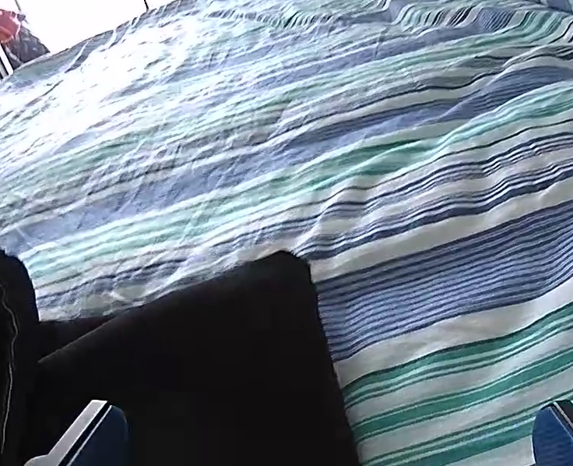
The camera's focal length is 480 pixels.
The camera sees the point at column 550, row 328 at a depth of 171 mm.
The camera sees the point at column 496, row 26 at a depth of 498 mm.
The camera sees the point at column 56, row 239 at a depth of 406 mm.
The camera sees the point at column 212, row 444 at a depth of 180 mm.
